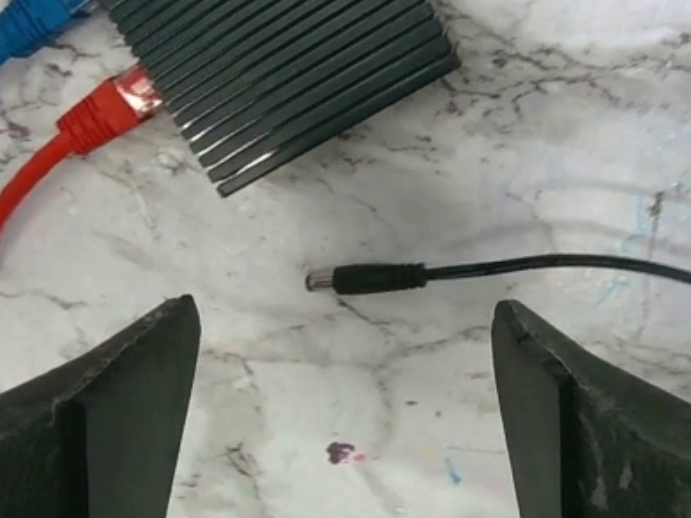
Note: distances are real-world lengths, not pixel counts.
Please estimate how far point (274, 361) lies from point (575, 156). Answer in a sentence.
The real-world distance between point (274, 361) and point (575, 156) is approximately 107 mm.
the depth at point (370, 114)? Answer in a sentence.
From where the picture was taken, point (370, 114) is about 155 mm away.
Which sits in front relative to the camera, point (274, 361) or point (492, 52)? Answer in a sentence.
Out of point (274, 361) and point (492, 52), closest to the camera is point (492, 52).
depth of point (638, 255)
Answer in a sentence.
The z-distance from the camera to point (638, 255) is 186 mm.
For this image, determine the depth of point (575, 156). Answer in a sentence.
Looking through the camera, point (575, 156) is about 178 mm away.
